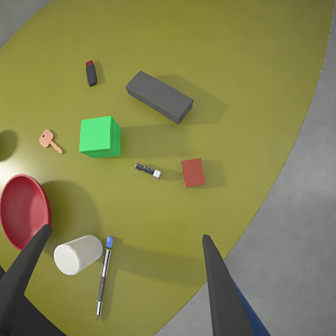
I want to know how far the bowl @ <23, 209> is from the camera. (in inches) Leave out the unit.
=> 9.2
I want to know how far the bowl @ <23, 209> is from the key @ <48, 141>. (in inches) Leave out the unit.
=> 4.6
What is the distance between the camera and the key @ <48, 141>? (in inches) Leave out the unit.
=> 9.7
